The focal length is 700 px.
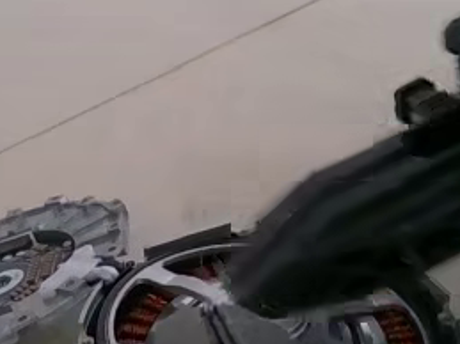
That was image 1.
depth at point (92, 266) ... 20 cm
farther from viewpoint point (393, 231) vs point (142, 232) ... point (142, 232)
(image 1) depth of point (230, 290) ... 17 cm
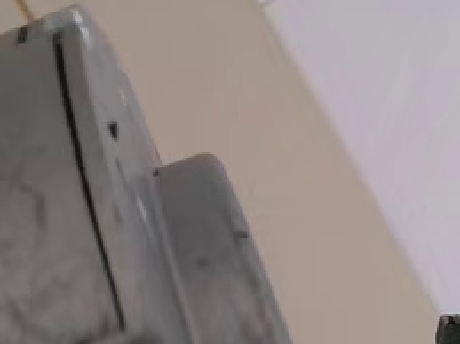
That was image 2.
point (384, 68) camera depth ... 56 cm
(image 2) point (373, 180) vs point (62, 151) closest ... point (62, 151)
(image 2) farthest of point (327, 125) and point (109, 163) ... point (327, 125)
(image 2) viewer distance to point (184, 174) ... 8 cm
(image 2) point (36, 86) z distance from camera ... 7 cm
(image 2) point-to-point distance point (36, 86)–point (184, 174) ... 2 cm
